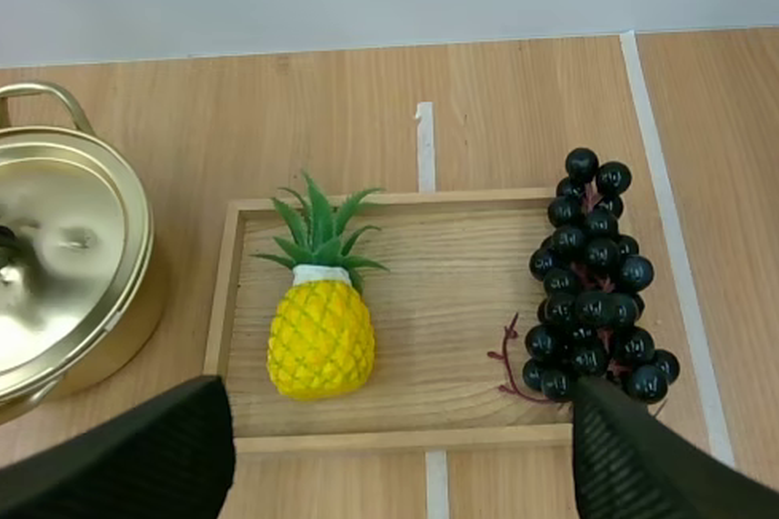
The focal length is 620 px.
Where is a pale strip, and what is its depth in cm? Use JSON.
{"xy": [684, 273], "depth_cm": 40.2}
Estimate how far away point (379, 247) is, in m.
0.40
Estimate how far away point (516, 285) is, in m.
0.39
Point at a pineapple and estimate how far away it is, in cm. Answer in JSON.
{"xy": [324, 333], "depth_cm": 32.0}
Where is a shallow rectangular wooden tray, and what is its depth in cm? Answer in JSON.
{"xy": [458, 249], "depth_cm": 40.2}
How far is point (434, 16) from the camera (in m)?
0.47
